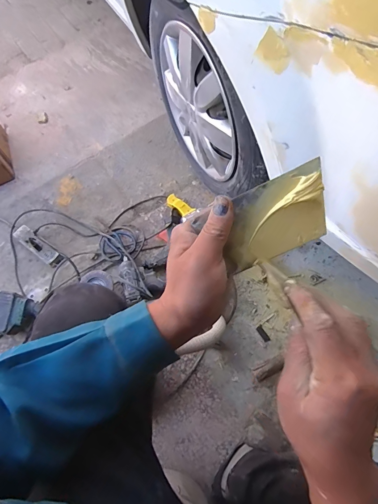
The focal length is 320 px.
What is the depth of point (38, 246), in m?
0.989
